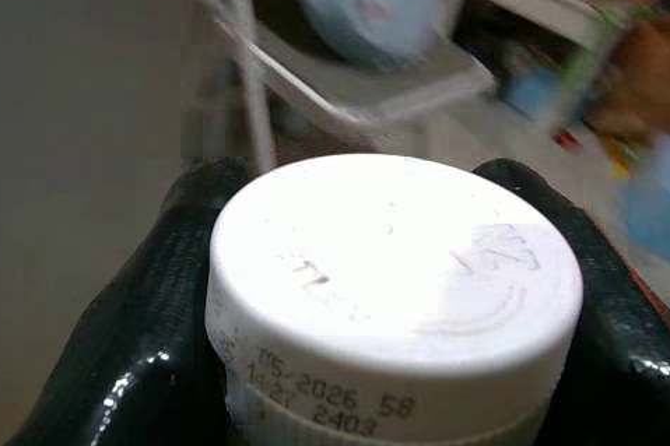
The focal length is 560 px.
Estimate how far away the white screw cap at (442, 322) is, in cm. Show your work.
Actual size ≈ 3.8 cm
Edge pixels: (204, 322), (576, 322)
Apparent size = 576 − 204 = 372 px
Depth = focal length × actual size ÷ apparent size = 560 × 3.8 ÷ 372 = 5.7 cm
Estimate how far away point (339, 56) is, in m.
0.91
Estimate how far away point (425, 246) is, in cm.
6.2
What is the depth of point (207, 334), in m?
0.06
